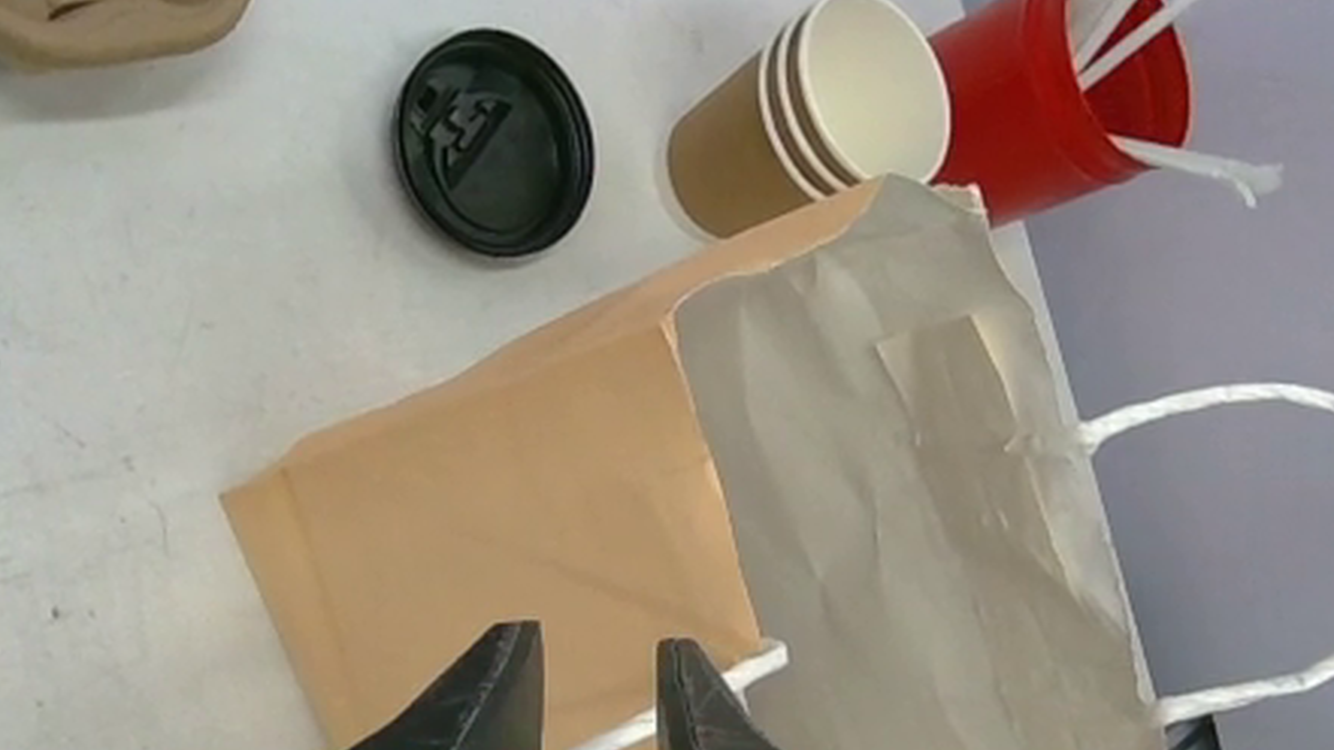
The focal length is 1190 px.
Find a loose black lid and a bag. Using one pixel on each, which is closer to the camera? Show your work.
Loose black lid: at (494, 140), depth ~ 50.3 cm
Bag: at (582, 567), depth ~ 25.7 cm
Comparison: 25.7 < 50.3
Closer: bag
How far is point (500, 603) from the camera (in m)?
0.293
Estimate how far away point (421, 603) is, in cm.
32.9
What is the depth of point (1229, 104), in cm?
69.1
